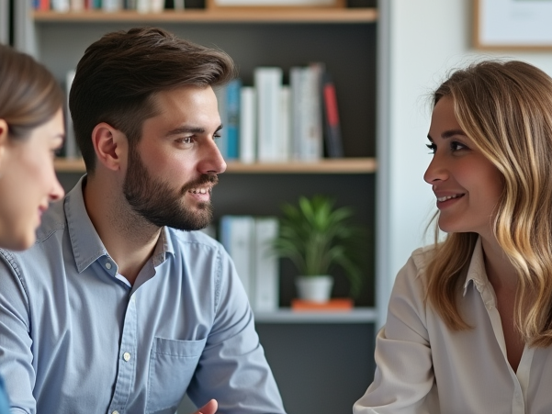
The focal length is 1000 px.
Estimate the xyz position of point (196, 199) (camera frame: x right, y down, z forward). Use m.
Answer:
(-0.16, -0.01, 1.96)

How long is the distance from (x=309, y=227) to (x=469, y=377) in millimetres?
1422

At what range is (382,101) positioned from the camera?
123 inches

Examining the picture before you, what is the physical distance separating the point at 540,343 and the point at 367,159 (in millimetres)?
1584

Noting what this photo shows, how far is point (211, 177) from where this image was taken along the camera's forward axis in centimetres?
199

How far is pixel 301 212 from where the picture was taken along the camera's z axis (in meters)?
3.27

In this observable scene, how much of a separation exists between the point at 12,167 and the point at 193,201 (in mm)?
760

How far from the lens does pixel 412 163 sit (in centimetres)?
343

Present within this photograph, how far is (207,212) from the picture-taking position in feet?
6.53

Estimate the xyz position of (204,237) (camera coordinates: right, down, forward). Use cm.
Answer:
(-15, 6, 208)

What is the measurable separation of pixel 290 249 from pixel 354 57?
71 centimetres

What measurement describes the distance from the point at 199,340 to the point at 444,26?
188 cm

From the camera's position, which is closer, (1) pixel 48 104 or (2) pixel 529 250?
(1) pixel 48 104

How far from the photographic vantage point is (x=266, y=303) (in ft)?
10.6

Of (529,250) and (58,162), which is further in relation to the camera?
(58,162)

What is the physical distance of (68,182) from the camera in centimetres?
335

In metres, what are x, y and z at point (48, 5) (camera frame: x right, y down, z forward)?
(-0.72, -0.64, 3.17)

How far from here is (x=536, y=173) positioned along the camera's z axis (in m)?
1.82

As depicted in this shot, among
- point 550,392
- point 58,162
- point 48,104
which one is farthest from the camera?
point 58,162

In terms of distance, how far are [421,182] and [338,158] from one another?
1.16ft

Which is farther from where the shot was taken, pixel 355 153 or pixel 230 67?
pixel 355 153

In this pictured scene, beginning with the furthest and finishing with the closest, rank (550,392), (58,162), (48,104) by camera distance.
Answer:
(58,162) > (550,392) > (48,104)

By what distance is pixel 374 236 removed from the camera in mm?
3326
